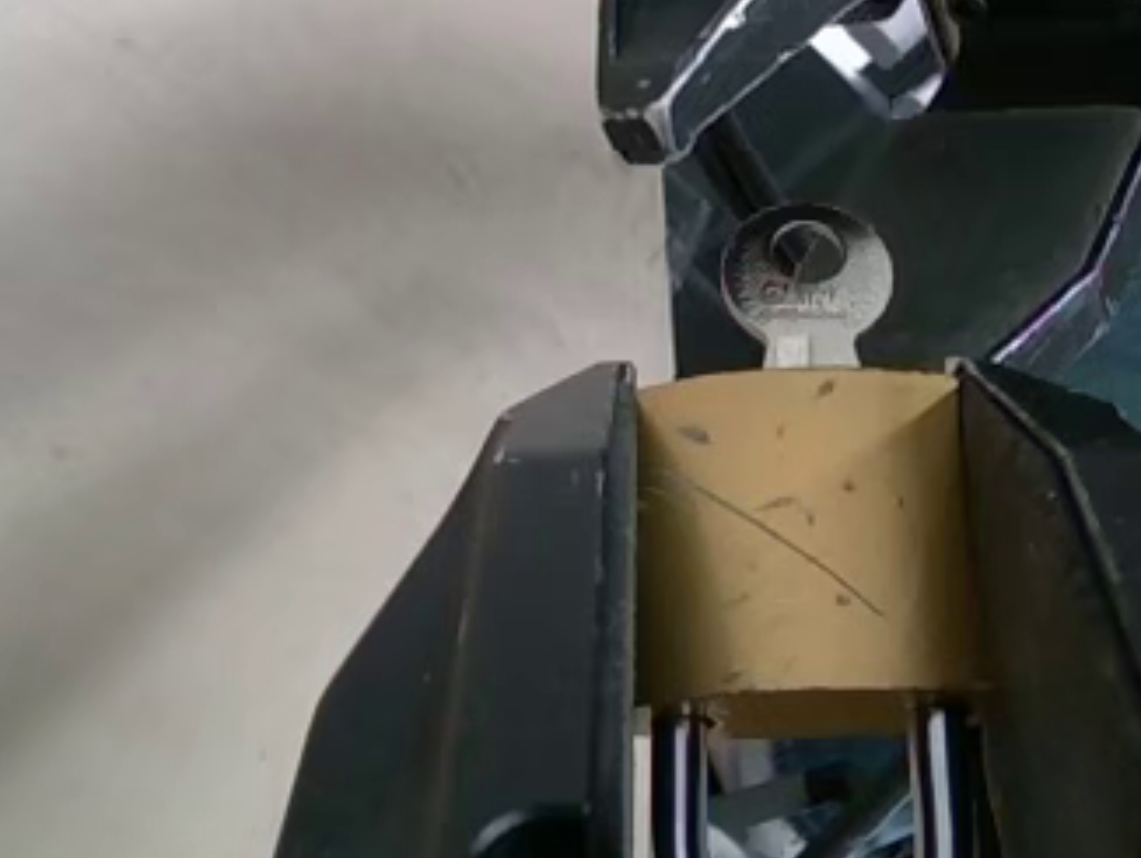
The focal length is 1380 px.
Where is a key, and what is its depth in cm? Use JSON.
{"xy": [810, 267], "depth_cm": 12.1}
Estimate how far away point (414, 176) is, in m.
0.333
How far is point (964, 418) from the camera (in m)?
0.100
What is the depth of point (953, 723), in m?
0.091
